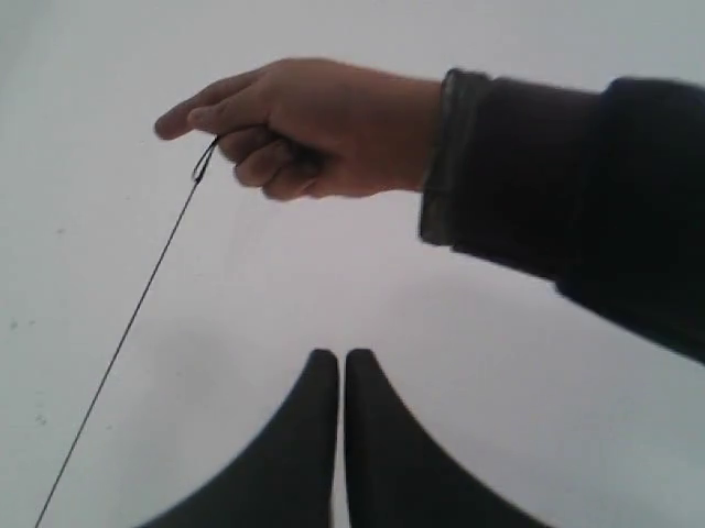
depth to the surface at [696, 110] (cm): 21.9
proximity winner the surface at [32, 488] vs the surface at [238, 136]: surface at [238, 136]
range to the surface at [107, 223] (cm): 75.9
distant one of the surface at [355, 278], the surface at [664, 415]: surface at [355, 278]
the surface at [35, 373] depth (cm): 72.6
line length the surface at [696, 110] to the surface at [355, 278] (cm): 44.9
